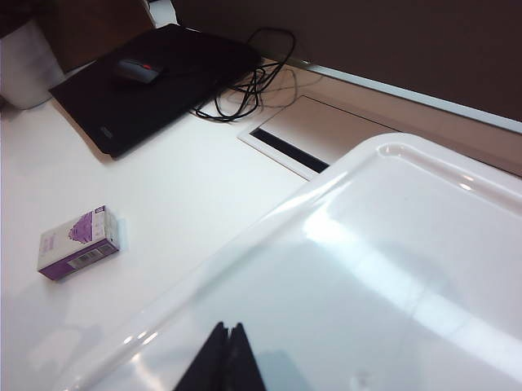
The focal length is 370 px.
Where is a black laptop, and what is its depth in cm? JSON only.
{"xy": [117, 112], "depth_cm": 54.8}
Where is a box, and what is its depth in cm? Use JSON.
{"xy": [71, 246], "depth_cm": 36.4}
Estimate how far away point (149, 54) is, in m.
0.66
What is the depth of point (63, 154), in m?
0.56
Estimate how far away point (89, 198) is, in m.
0.46
